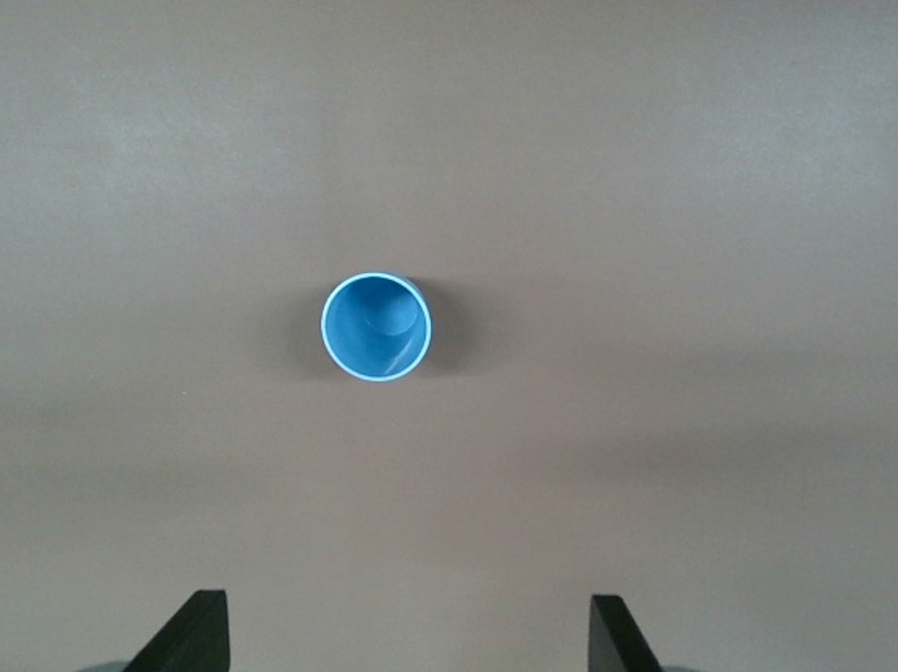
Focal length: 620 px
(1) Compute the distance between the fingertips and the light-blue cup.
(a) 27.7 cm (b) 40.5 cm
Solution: (b) 40.5 cm
